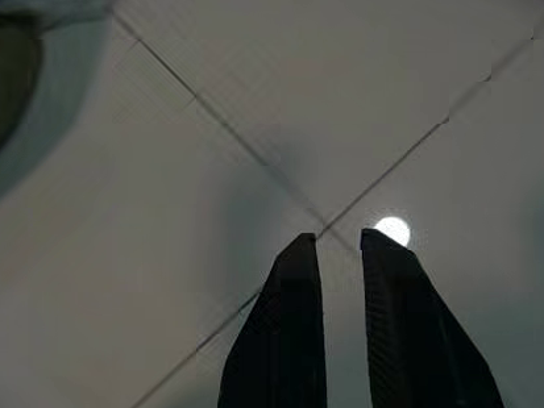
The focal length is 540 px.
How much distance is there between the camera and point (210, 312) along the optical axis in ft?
2.303

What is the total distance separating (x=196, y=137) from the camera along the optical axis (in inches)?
31.65

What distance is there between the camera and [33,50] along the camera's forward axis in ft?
2.871

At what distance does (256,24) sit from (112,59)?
245 mm

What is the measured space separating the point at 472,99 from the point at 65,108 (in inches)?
25.16

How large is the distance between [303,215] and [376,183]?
0.113 metres

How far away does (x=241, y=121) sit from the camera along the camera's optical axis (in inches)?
31.72

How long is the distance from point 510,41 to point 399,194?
0.337 meters

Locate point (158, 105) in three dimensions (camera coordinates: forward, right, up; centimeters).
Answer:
(83.4, -17.7, 15.4)

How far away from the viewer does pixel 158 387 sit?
68.3 centimetres

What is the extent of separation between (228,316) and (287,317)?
0.631 metres

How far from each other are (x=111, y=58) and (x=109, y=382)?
508 millimetres

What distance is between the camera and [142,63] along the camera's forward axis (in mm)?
867

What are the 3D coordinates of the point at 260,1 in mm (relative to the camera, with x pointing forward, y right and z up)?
(889, -20, 342)

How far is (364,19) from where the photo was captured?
0.865 m

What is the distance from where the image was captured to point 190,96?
0.833 metres

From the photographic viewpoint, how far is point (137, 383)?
684mm

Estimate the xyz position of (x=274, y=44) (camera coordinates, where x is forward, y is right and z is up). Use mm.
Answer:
(854, 4, 259)
